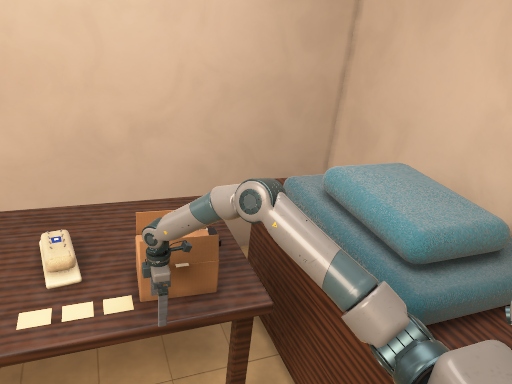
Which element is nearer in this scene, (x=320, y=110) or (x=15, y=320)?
(x=15, y=320)

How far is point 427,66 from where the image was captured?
2085 millimetres

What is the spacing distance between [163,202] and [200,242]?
0.711 m

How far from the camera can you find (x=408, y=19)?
2.181 metres

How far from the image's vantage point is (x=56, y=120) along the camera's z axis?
2220 millimetres

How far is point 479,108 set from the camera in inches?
71.91

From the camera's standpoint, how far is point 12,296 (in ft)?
4.294

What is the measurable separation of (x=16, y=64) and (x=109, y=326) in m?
1.516

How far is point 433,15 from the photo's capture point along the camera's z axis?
6.645 feet

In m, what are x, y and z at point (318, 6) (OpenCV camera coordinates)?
(0.379, -1.124, 2.474)

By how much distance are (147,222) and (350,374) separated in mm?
945

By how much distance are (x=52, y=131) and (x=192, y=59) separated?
871mm

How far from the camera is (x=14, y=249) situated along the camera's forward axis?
1528 millimetres

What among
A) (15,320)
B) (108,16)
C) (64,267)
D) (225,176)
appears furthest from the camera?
(225,176)

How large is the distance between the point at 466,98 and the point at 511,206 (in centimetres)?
53.0

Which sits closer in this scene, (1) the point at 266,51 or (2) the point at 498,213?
(2) the point at 498,213

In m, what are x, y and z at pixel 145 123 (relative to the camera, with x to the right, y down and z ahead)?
(-0.651, -0.403, 2.404)

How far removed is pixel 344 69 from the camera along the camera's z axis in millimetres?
2730

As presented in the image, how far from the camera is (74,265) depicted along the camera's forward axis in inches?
56.21

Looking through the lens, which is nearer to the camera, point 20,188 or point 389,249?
point 389,249

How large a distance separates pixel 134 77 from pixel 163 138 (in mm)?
394

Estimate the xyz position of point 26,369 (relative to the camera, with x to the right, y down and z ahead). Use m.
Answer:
(-1.090, 0.843, 1.940)

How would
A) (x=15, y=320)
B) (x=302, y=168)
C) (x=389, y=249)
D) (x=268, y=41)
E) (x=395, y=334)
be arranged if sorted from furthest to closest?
(x=302, y=168)
(x=268, y=41)
(x=389, y=249)
(x=15, y=320)
(x=395, y=334)
